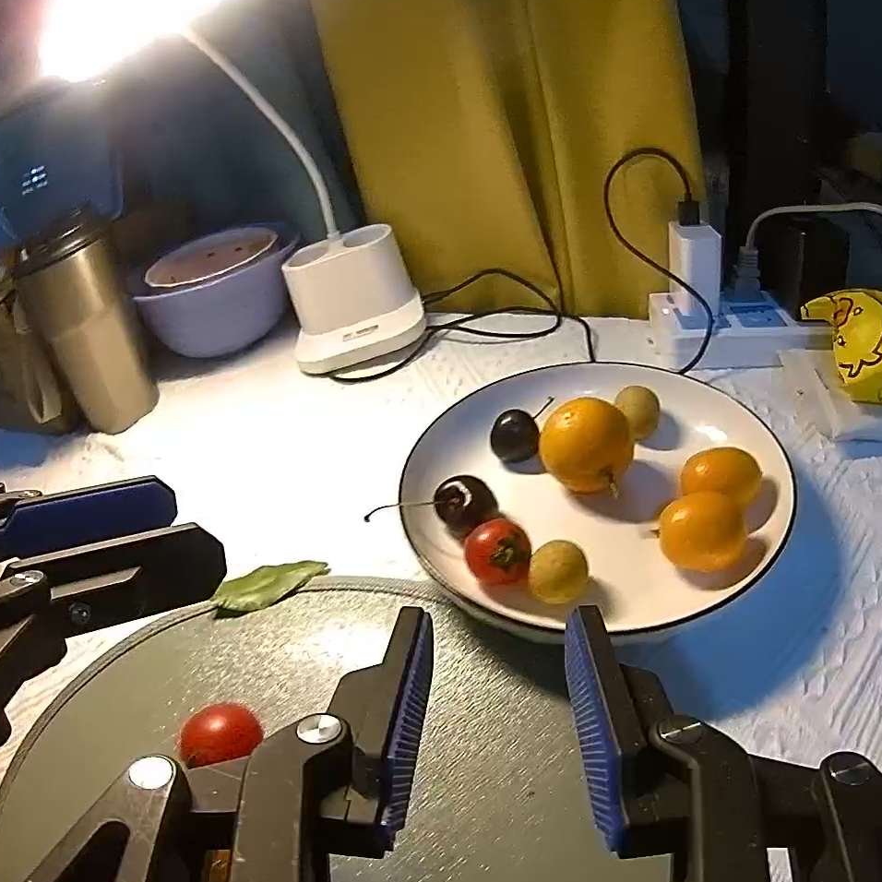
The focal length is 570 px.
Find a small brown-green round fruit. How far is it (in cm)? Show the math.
Position in the image: (559, 567)
Endpoints: (558, 540), (558, 604)
Size in the image = 604 − 540 = 64 px
Real size ≈ 2.5 cm
Depth = focal length × real size / size in the image = 570 × 2.5 / 64 = 22.3 cm
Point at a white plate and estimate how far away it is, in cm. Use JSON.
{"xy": [641, 592], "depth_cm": 22.3}
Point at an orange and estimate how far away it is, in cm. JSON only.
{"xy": [702, 530], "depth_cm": 21.0}
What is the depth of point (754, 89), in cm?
31.4
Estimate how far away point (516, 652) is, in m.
0.21
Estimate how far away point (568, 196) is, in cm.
36.6
